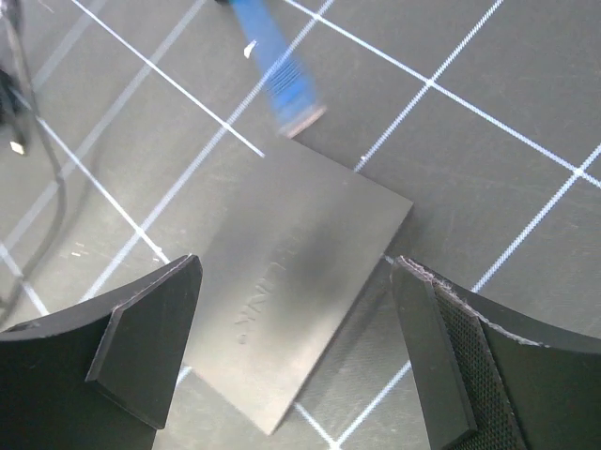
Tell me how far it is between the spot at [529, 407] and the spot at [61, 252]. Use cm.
About 34.8 centimeters

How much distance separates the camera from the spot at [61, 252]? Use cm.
About 31.0 centimeters

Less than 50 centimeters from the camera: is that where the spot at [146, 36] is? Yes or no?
Yes

